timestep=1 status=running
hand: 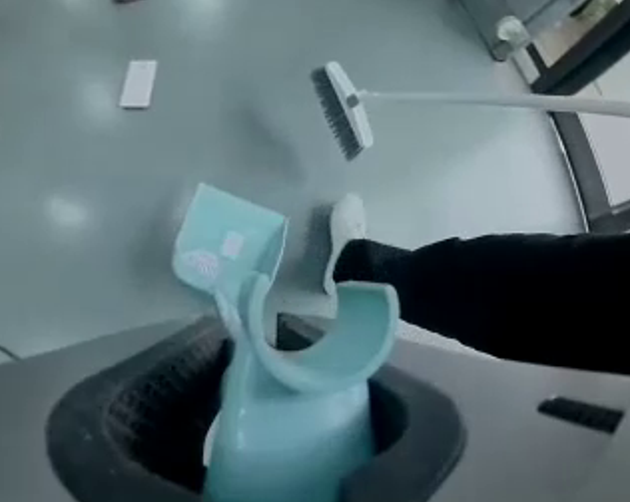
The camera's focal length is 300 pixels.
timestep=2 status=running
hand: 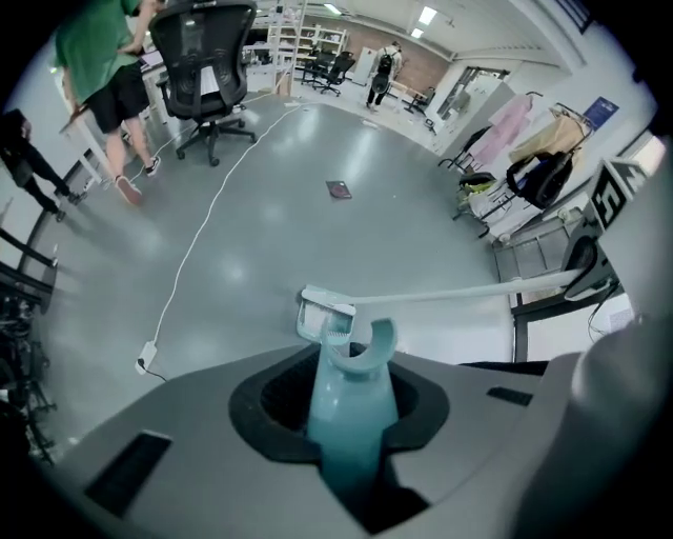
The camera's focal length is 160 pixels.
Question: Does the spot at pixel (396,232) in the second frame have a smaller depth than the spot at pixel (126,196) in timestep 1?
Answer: no

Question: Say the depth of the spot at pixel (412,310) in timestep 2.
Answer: around 88.2 cm

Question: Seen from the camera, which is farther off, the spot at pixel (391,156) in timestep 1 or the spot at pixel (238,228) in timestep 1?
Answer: the spot at pixel (391,156) in timestep 1

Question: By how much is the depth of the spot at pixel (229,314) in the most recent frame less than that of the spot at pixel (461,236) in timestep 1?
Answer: 43.7 cm

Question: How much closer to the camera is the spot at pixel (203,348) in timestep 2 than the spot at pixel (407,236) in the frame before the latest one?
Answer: 45.3 cm

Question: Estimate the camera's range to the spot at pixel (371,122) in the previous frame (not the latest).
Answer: around 103.6 cm

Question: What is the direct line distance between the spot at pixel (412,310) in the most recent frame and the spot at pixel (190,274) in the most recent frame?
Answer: around 124.1 cm

